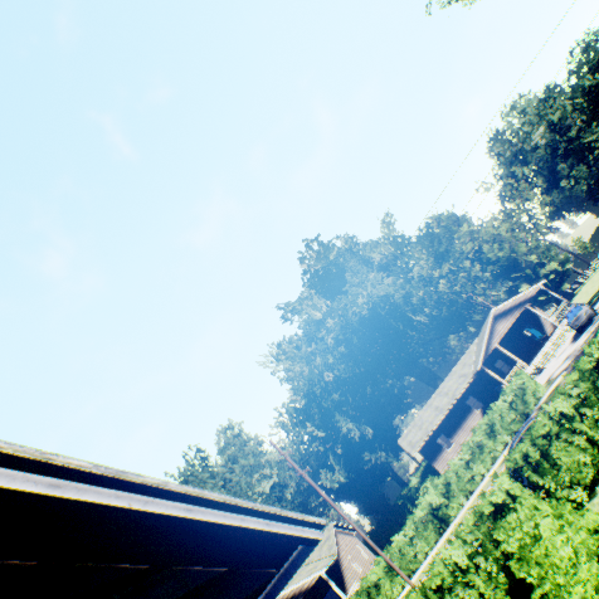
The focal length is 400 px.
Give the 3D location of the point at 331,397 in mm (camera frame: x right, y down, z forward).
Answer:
(4746, 13634, 56029)

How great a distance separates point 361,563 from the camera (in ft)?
125

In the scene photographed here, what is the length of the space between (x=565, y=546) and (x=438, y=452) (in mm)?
38600

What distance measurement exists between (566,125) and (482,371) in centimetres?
2504

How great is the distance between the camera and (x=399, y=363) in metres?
59.9

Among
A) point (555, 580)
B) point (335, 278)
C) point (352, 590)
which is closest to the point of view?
point (555, 580)

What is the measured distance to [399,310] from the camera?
179 feet

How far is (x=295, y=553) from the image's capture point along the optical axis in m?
4.33

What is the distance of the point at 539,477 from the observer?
10.7 meters

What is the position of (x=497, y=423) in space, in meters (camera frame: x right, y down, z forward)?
(13.44, 8.36, 26.25)

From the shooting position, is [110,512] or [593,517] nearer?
[110,512]

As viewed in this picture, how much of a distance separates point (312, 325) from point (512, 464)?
201 feet

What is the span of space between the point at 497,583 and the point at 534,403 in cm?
1935

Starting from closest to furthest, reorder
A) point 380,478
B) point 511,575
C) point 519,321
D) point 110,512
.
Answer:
point 110,512 → point 511,575 → point 519,321 → point 380,478

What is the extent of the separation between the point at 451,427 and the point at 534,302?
32.6 m

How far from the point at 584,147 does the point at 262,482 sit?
6520 centimetres

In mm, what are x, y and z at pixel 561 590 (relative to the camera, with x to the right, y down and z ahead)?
(2865, 3167, 4192)

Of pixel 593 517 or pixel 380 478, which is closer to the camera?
pixel 593 517

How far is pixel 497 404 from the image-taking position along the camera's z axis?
2682 cm

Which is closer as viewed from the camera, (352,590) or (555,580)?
(555,580)

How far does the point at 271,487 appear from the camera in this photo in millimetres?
70773

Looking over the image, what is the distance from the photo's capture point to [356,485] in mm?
56435

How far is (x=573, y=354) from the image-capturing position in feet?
88.6
